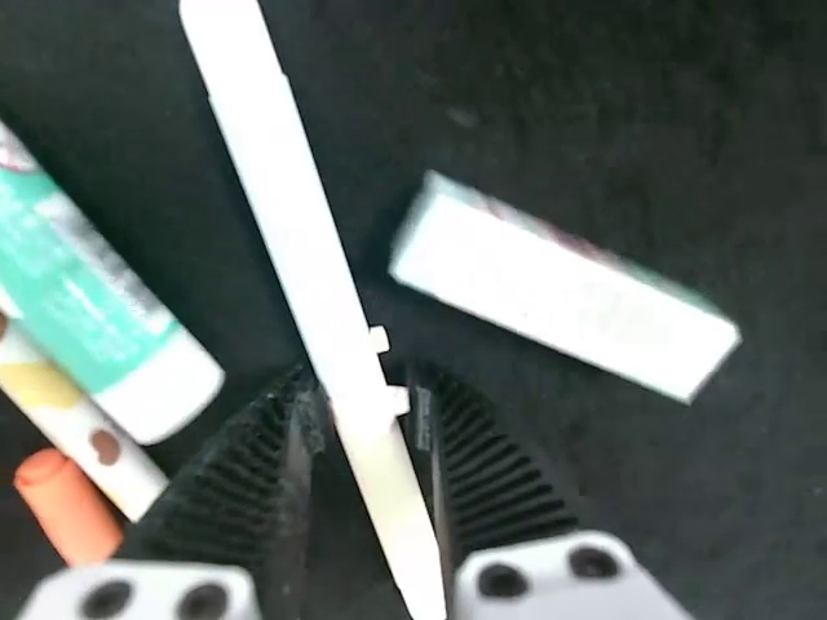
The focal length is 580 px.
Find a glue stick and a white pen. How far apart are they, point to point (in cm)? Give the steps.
Glue stick: pixel (91, 324), depth: about 9.9 cm
White pen: pixel (278, 194), depth: about 9.8 cm
Difference in the image plane: about 3.8 cm
Depth difference = 9.9 - 9.8 = 0.1 cm
Straight-line distance = sqrt(difference in the image plane^2 + depth difference^2) = sqrt(3.8^2 + 0.1^2) = 3.8 cm
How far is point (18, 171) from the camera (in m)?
0.095
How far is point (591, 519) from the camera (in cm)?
8.8
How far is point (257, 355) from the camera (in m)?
0.124
